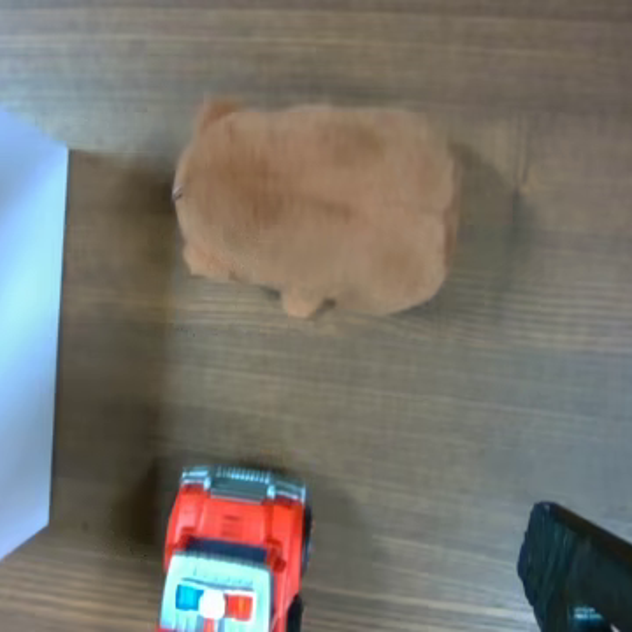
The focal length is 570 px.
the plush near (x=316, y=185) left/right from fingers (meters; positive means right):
0.019
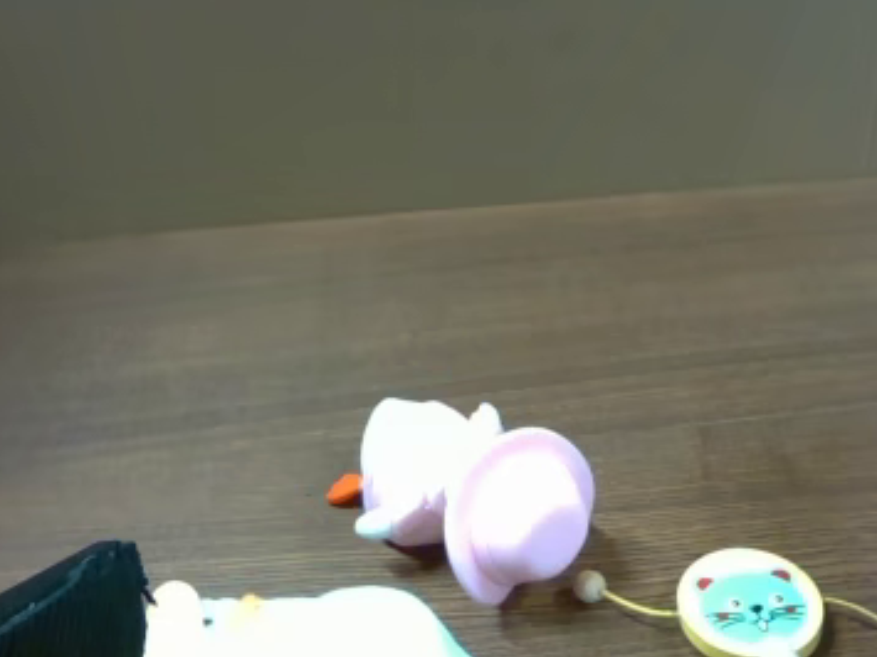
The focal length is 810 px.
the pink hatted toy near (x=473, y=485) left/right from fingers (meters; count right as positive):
-0.021
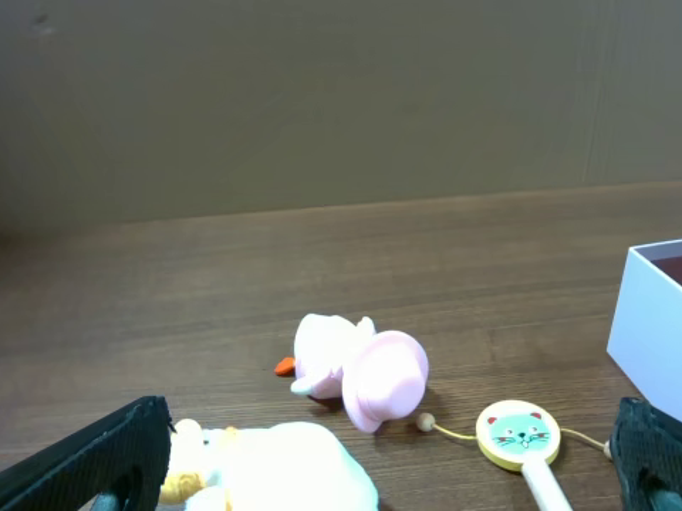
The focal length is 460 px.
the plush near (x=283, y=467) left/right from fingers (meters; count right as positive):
-0.050
